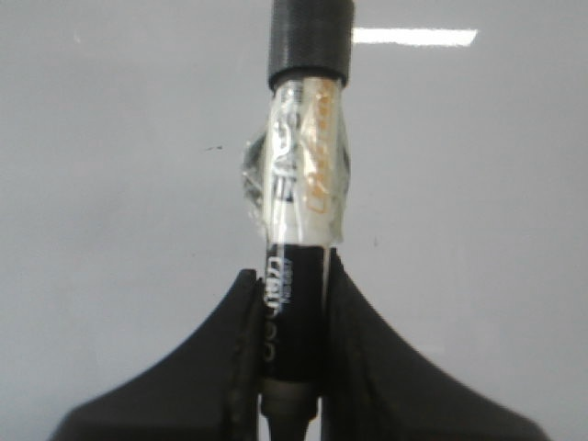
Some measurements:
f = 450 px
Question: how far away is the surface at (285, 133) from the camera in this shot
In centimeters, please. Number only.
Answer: 10.7

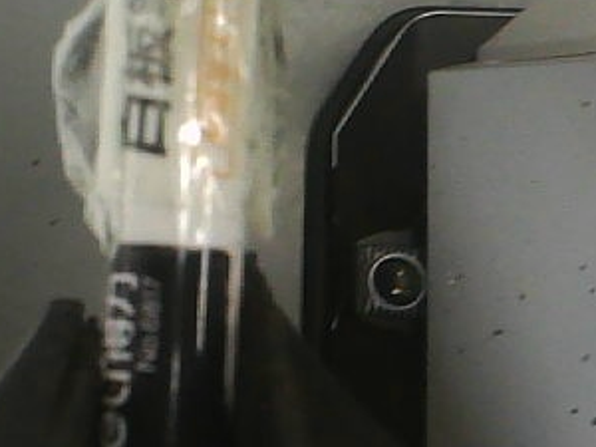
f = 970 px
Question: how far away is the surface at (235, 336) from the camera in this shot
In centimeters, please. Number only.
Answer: 10.7

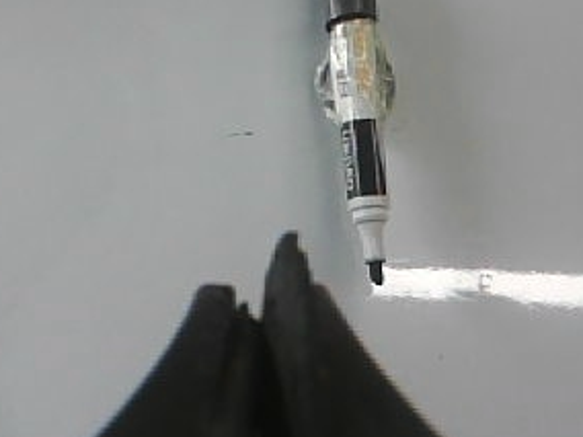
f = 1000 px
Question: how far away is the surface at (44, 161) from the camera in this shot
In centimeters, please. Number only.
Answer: 38.5

